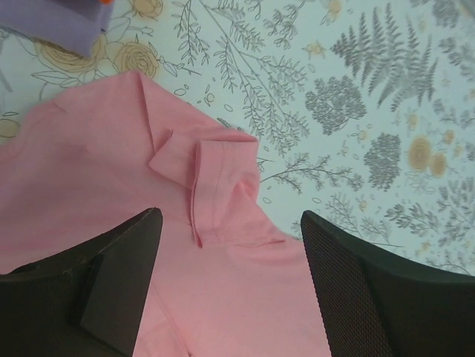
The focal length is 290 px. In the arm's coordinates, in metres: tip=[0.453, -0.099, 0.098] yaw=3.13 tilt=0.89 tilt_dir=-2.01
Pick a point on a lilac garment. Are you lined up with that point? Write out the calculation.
Lilac garment: at (71, 24)
Going straight down, the gripper lands at: (183, 196)
Gap right in the picture ≈ -0.069 m
Gap up in the picture ≈ 0.103 m
Picture right, in the arm's axes = (cos(yaw), sin(yaw)) = (cos(3.13), sin(3.13)) = (-1.000, 0.012)
Picture up, in the arm's axes = (-sin(yaw), cos(yaw)) = (-0.012, -1.000)
Move = gap right × picture right + gap up × picture up = -0.069 × (-1.000, 0.012) + 0.103 × (-0.012, -1.000) = (0.068, -0.104) m
New position = tip + move = (0.453, -0.099) + (0.068, -0.104) = (0.521, -0.203) m
Length of the move = √(0.068² + (-0.104)²) = 0.124 m
Lined up (within 0.02 m)? 0.124 ≥ 0.02, so no
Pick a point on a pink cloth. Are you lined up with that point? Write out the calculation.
Pink cloth: at (114, 149)
Going straight down, the gripper lands at: (183, 196)
Gap right in the picture ≈ -0.046 m
Gap up in the picture ≈ 0.034 m
Picture right, in the arm's axes = (cos(yaw), sin(yaw)) = (cos(3.13), sin(3.13)) = (-1.000, 0.012)
Picture up, in the arm's axes = (-sin(yaw), cos(yaw)) = (-0.012, -1.000)
Move = gap right × picture right + gap up × picture up = -0.046 × (-1.000, 0.012) + 0.034 × (-0.012, -1.000) = (0.046, -0.035) m
New position = tip + move = (0.453, -0.099) + (0.046, -0.035) = (0.499, -0.134) m
Length of the move = √(0.046² + (-0.035)²) = 0.058 m
Lined up (within 0.02 m)? 0.058 ≥ 0.02, so no
